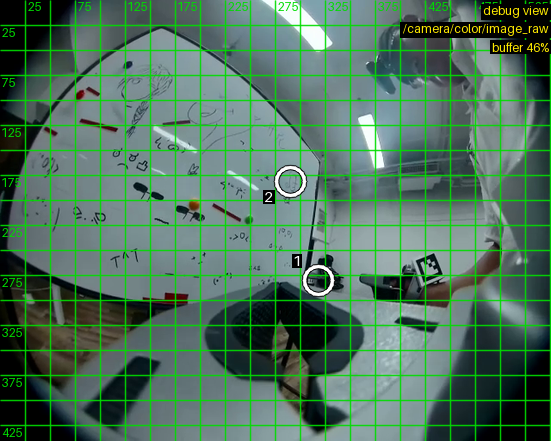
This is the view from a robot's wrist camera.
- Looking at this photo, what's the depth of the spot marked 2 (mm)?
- 654 mm.
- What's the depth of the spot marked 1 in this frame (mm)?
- 3165 mm.
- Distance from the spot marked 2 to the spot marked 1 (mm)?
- 3251 mm.
